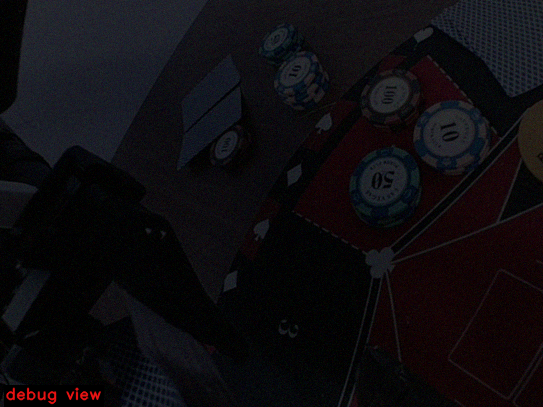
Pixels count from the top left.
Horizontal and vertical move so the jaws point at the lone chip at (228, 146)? 0.0 cm to the left, then 0.8 cm up
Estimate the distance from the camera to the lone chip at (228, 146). 28.0 cm
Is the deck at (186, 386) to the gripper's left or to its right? left
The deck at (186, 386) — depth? 9.1 cm
